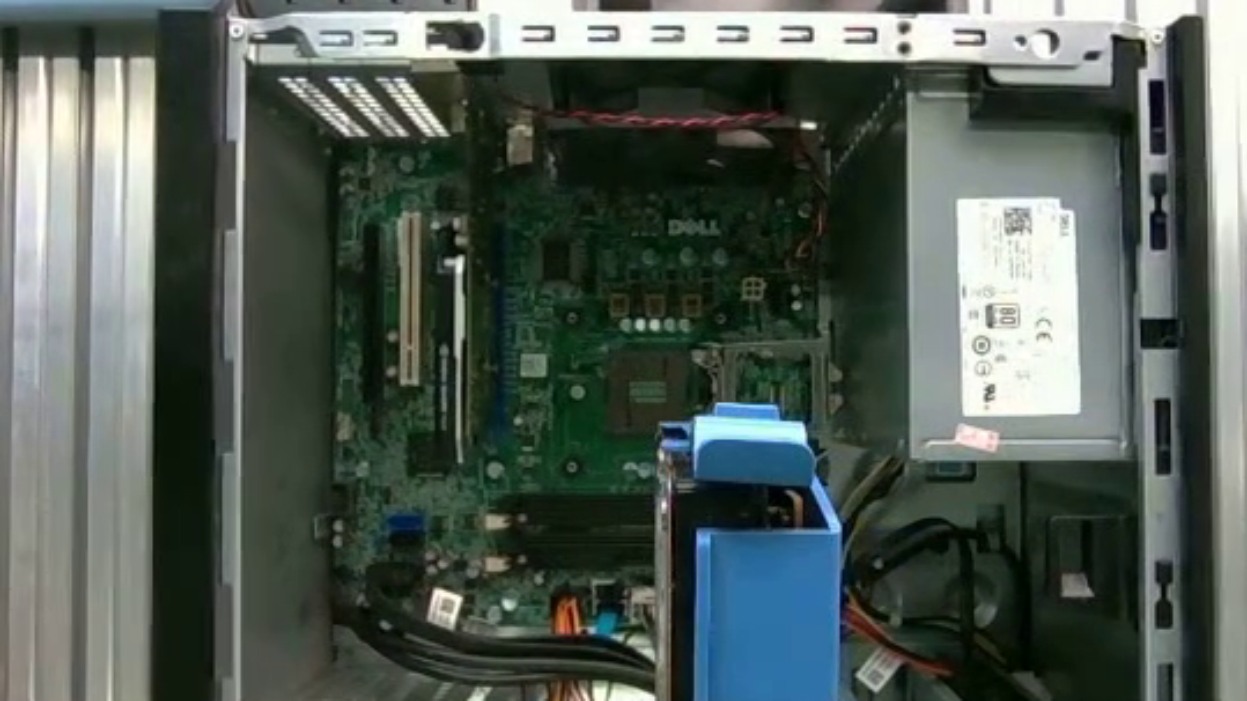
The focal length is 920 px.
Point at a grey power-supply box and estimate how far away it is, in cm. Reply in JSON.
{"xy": [1016, 297], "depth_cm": 32.5}
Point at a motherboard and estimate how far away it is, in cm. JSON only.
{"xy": [614, 343], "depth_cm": 46.2}
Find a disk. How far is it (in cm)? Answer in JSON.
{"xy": [762, 586], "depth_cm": 12.4}
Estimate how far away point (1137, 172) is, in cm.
31.8
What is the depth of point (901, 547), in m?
0.47
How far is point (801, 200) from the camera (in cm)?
46.5
